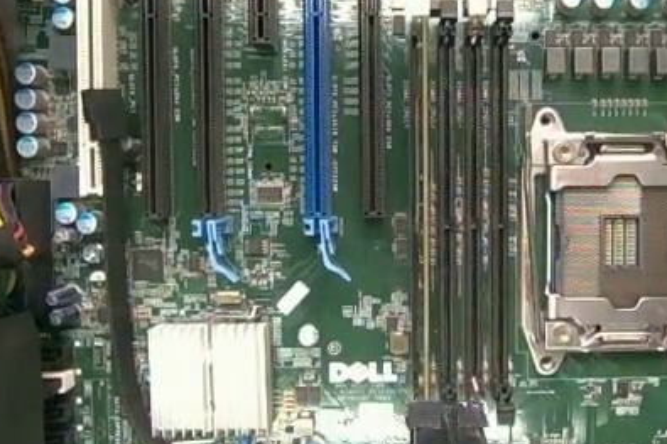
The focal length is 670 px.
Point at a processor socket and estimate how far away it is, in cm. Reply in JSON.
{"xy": [617, 205], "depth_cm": 25.6}
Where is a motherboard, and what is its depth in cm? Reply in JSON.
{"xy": [429, 95], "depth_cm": 25.4}
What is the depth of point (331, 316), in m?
0.26
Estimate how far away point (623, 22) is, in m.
0.26
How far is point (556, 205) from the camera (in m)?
0.26
